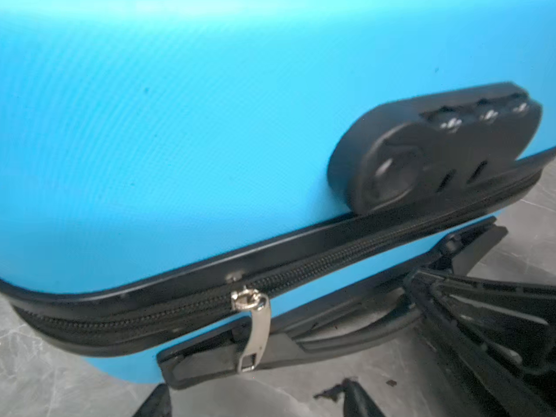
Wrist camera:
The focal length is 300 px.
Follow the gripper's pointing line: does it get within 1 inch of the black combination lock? no
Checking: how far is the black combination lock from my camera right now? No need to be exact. The black combination lock sits 3 inches from the camera.
